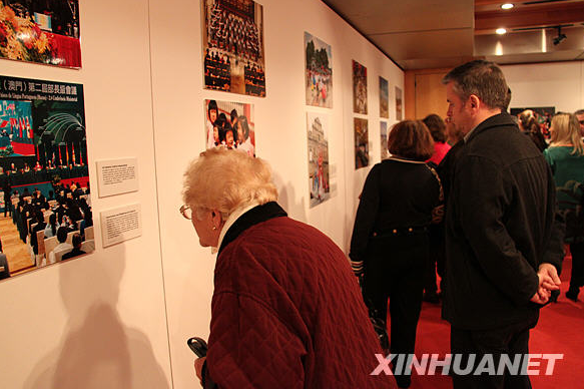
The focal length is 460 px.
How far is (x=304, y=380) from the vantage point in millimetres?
1166

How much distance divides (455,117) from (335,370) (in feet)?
4.64

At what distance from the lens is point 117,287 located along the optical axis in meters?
1.70

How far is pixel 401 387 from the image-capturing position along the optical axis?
10.6ft

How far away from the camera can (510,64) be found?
9.88 metres

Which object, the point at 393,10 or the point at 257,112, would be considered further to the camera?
the point at 393,10

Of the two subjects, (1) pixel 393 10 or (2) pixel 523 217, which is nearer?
(2) pixel 523 217

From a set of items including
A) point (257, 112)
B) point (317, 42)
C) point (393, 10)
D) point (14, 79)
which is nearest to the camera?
point (14, 79)

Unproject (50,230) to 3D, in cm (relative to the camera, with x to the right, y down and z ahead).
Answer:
(-75, 11, 142)

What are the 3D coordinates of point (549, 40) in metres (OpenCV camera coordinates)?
(4.47, -2.67, 8.00)

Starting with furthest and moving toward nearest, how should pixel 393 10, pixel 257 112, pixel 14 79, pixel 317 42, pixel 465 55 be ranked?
pixel 465 55 > pixel 393 10 > pixel 317 42 > pixel 257 112 > pixel 14 79

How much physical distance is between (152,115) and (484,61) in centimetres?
148

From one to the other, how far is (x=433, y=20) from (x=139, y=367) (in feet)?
14.8

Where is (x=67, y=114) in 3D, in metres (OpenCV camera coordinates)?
(-0.71, -0.25, 1.46)

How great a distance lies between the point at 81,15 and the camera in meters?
1.51

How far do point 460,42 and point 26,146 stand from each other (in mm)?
6212

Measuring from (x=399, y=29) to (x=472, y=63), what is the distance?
11.3ft

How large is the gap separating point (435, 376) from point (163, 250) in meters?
2.41

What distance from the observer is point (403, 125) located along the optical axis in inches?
118

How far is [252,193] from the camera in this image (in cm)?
136

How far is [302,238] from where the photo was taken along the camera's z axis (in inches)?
49.6

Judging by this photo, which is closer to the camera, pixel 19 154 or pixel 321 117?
pixel 19 154

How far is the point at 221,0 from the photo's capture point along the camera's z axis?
2314 millimetres
